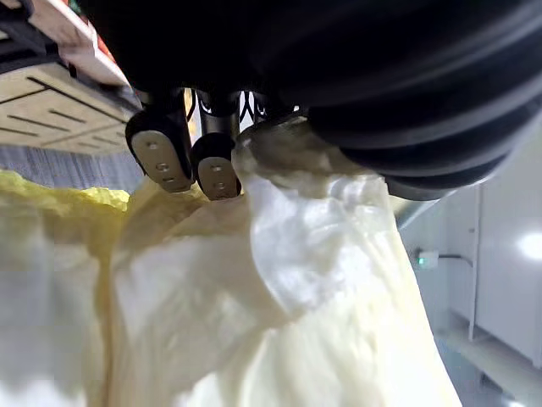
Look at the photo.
what is distance of the spot at x=362, y=287 to the camera
Roughly is fine. Reply in plain English.
Answer: The camera depth at the spot at x=362, y=287 is 3 inches.
Find the depth of the spot at x=107, y=235. Roughly is fine. Reply in plain English.
Answer: From the viewpoint of this photo, the spot at x=107, y=235 is 5 inches away.
How big is the depth gap between the spot at x=121, y=253 and the spot at x=360, y=393? Roughly is fine. Reply in plain English.
Answer: In this image, the spot at x=121, y=253 is behind the spot at x=360, y=393 by roughly 1 inch.
Is the gap between the camera and the spot at x=190, y=354 smaller than 2 inches?
Answer: no
The spot at x=190, y=354 and the spot at x=107, y=235: distance? Roughly is fine. Reply in plain English.
Answer: The straight-line distance between the spot at x=190, y=354 and the spot at x=107, y=235 is 3 inches.
Range to the spot at x=207, y=141? Roughly is fine. Reply in plain English.
Answer: The camera's distance to the spot at x=207, y=141 comes out to 4 inches.
